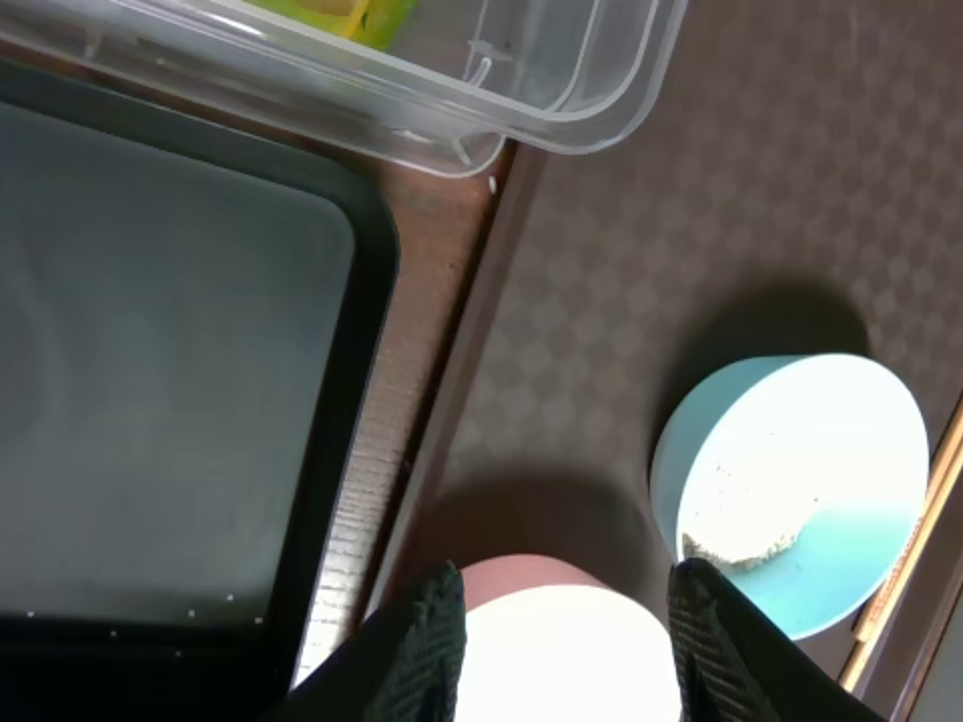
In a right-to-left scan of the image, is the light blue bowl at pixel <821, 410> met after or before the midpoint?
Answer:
before
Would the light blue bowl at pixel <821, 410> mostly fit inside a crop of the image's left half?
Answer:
no
